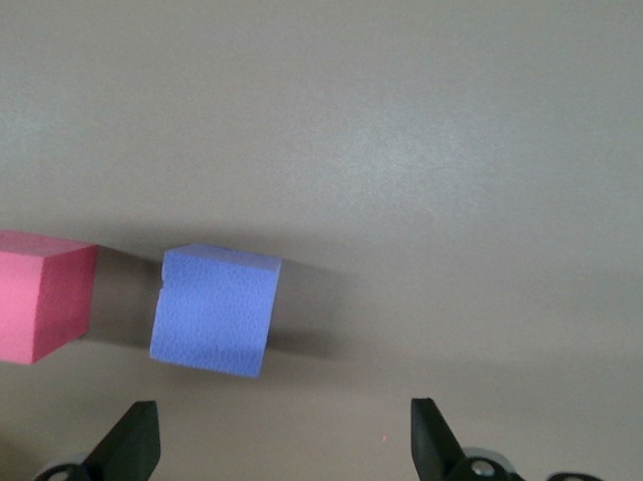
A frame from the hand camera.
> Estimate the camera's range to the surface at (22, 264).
215 millimetres
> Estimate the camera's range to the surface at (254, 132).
269 millimetres
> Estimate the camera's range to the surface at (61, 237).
272 millimetres
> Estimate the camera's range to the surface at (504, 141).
274 millimetres
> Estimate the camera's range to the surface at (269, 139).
270 millimetres
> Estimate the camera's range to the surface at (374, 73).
268 millimetres
